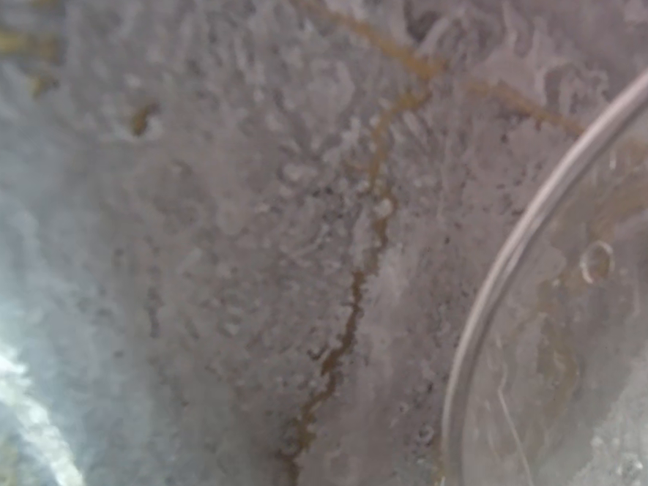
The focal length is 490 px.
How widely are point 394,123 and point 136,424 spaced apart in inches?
2.14

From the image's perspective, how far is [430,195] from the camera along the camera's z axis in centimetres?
7.1

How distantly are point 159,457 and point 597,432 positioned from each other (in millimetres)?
90

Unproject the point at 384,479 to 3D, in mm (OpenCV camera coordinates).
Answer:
(12, 43, 93)

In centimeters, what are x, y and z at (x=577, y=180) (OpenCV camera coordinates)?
(4.1, -1.0, 7.4)

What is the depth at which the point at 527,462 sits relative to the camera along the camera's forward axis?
3.93 inches

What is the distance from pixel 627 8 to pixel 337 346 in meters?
0.063

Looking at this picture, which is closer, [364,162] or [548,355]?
[364,162]

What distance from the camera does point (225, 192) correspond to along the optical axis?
66 millimetres

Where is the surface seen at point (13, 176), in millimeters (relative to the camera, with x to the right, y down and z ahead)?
(-32, -6, 62)

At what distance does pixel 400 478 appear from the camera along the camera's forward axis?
0.094 m

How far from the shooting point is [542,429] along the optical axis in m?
0.097

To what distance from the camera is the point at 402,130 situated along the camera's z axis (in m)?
0.066

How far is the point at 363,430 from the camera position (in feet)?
0.284

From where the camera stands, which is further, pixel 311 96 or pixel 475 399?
pixel 475 399

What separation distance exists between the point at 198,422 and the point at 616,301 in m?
0.076

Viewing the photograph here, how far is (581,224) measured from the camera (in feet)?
0.254

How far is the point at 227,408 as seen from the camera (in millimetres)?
79

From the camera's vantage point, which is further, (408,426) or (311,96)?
(408,426)
